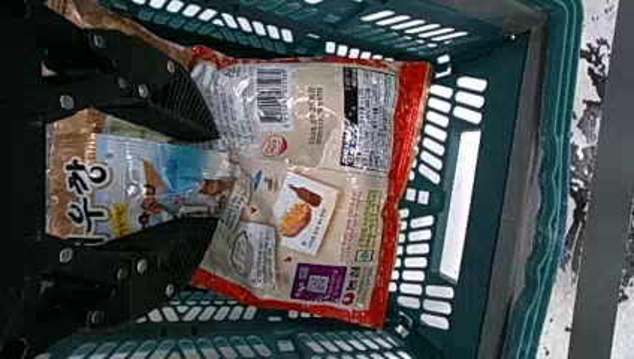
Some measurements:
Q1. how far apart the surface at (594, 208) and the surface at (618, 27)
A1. 85 cm

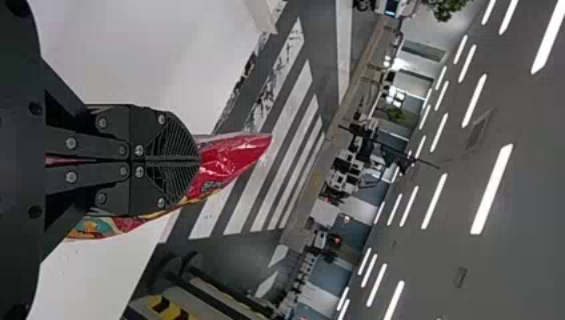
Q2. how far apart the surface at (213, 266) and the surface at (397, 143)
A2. 1242 cm

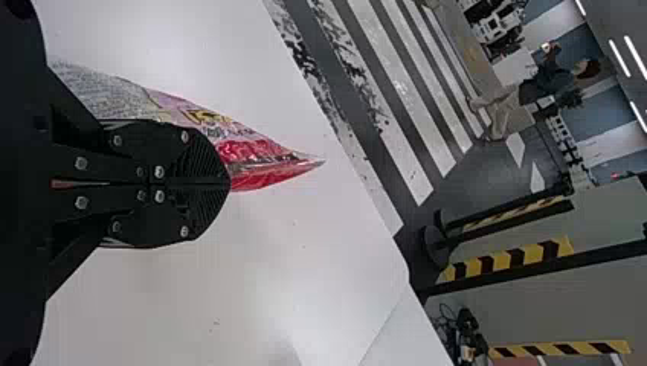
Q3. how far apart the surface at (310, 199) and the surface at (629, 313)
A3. 225 cm

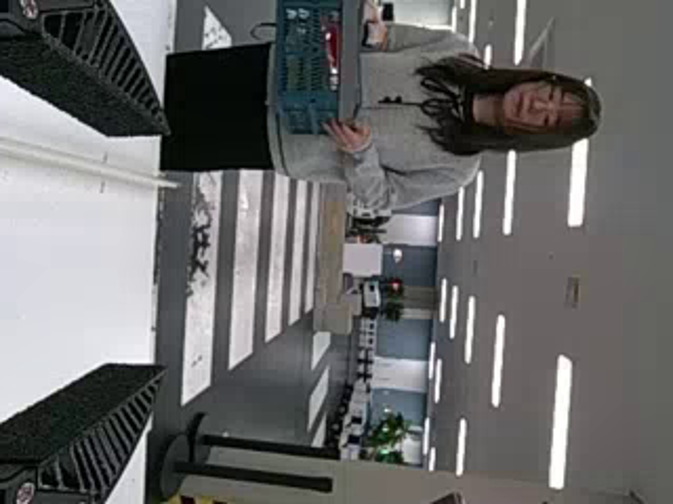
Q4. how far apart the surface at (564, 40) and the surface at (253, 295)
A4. 404 cm

